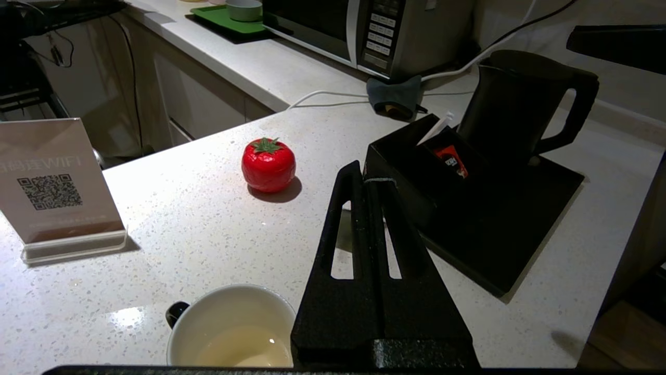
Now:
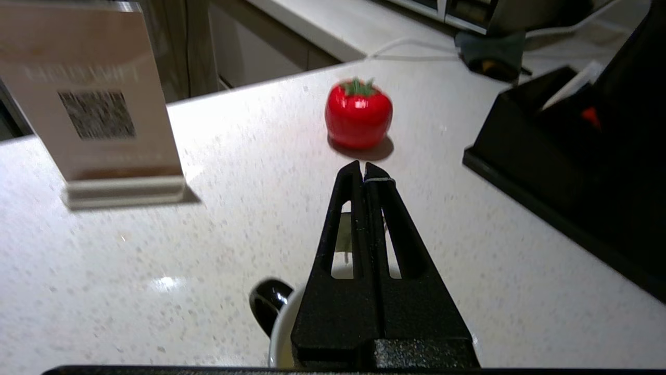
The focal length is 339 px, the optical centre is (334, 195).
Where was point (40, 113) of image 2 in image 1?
[2, 194]
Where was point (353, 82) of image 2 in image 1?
[262, 140]
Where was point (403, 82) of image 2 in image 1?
[317, 128]
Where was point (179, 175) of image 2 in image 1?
[121, 229]
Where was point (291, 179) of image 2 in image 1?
[215, 223]
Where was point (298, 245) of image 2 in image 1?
[217, 275]
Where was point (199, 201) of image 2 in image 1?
[138, 248]
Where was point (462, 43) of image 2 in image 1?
[369, 90]
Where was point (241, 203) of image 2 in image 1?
[173, 247]
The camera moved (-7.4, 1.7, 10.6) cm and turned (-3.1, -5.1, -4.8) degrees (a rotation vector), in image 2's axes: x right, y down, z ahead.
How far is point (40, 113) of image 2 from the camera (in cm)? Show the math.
Same point in image 1: (2, 194)
Lens distortion: small
Without the rotation = (2, 194) rotated by (3.1, 5.1, 4.8) degrees = (57, 152)
Parallax in y = 152 - 113 = 39 px
Pixels from centre = 152 - 195 = -43 px
Depth = (focal length · move down - pixels from centre · move ahead) / parallax = (339 · 1.7 - (-43) · 10.6) / 39 = (576.3 - (-455.8)) / 39 = 1032.1 / 39 = 26.5 cm
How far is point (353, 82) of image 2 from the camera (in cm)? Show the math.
Same point in image 1: (262, 140)
Lens distortion: small
Without the rotation = (262, 140) rotated by (3.1, 5.1, 4.8) degrees = (298, 117)
Parallax in x = 298 - 353 = -55 px
Pixels from centre = 298 - 334 = -36 px
Depth = (focal length · move right - pixels from centre · move ahead) / parallax = (339 · (-7.4) - (-36) · 10.6) / (-55) = (-2508.6 - (-381.6)) / (-55) = -2127 / (-55) = 38.7 cm
